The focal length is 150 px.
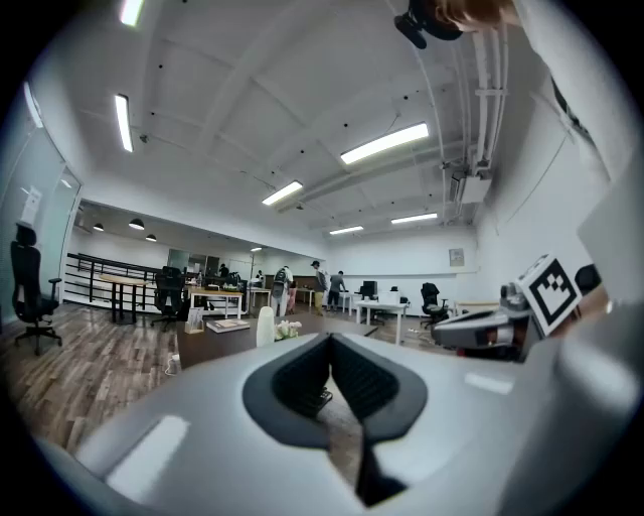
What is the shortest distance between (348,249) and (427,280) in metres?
3.08

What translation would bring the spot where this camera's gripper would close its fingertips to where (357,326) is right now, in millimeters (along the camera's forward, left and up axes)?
(1043, -250, -499)

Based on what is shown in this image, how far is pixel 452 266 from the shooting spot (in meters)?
3.93

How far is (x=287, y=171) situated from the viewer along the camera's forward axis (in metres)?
3.26

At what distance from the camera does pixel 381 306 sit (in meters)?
2.36

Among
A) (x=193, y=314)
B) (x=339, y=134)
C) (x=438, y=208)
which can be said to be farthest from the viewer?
(x=438, y=208)

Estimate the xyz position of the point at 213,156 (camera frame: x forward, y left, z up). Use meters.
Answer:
(2.582, 2.519, 2.277)

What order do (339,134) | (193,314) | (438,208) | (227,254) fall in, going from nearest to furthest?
(193,314), (339,134), (438,208), (227,254)

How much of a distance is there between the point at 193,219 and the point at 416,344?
5.42 metres

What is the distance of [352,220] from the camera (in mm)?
4777

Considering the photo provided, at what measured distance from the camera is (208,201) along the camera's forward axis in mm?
3127

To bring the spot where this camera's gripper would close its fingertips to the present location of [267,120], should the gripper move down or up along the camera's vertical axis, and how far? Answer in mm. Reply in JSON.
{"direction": "up", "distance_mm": 2425}

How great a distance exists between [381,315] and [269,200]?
470.9 cm

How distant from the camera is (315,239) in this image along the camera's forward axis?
242.55 inches

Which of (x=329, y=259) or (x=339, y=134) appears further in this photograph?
(x=329, y=259)

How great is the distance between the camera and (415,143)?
205.7 centimetres

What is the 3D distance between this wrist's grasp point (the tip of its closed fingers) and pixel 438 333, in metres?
0.16

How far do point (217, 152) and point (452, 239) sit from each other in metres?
6.78

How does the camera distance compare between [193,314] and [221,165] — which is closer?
[193,314]

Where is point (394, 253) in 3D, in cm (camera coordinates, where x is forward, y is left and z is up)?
(501.4, -240.6, 14.9)

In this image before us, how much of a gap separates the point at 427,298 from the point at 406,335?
1.32 meters

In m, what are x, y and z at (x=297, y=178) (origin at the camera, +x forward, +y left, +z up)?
(3.494, 0.707, 1.963)

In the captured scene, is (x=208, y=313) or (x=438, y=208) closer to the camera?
(x=208, y=313)

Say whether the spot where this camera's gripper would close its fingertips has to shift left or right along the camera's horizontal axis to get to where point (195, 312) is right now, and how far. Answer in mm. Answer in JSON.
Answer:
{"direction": "left", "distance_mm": 699}

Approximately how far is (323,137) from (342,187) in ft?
4.02

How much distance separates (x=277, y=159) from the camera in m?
2.90

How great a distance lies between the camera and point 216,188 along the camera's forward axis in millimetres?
3274
